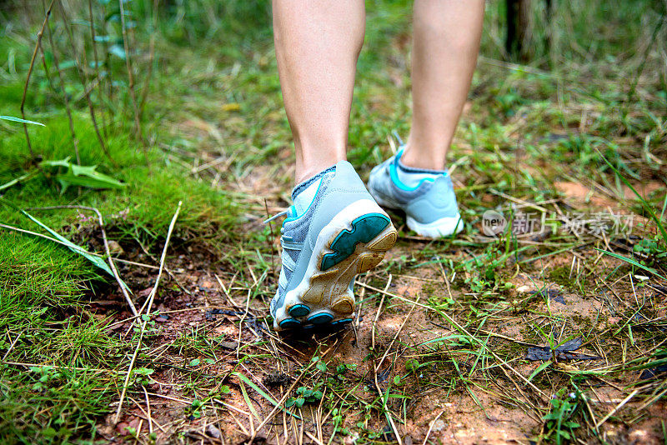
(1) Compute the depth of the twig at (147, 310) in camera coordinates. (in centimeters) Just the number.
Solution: 67.9
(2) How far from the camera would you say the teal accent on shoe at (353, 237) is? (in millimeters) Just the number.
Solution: 546
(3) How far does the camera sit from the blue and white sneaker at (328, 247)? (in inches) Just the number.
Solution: 21.6
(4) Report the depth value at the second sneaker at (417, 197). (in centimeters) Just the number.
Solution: 82.9
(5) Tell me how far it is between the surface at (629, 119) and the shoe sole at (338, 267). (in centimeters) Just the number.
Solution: 78.5
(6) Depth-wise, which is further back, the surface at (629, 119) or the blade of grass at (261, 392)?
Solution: surface at (629, 119)
